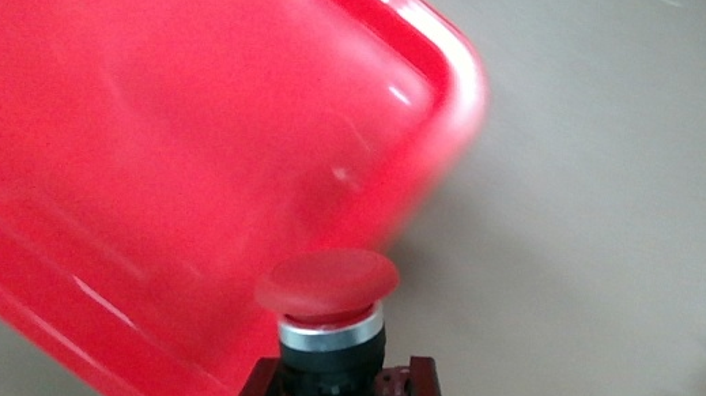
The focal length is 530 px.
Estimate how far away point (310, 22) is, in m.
0.272
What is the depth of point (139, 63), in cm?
28.2
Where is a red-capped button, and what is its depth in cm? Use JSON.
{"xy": [323, 285], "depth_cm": 14.1}
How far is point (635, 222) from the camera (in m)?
0.278
